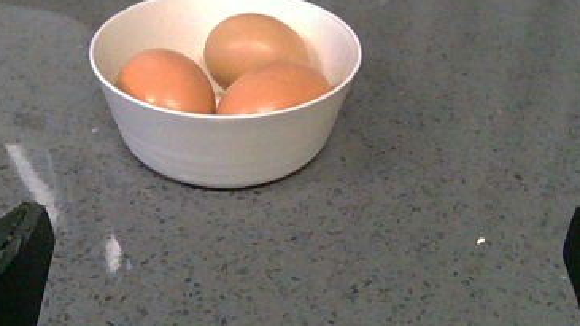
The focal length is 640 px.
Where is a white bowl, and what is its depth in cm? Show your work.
Pixel: (207, 151)
Endpoints: (102, 88), (348, 88)
Apparent size = 348 - 102 = 246 px
Physical size: about 9.7 cm
Distance from the camera = focal length * physical size / apparent size = 640 * 9.7 / 246 = 25.2 cm
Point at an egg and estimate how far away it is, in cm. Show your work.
Pixel: (169, 80)
Endpoints: (124, 64), (213, 94)
Apparent size = sqrt((213 - 124)^2 + (94 - 64)^2) = 94 px
Physical size: about 4.1 cm
Distance from the camera = focal length * physical size / apparent size = 640 * 4.1 / 94 = 27.9 cm
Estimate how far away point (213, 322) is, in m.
0.21
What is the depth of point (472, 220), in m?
0.26
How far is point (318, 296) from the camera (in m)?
0.22
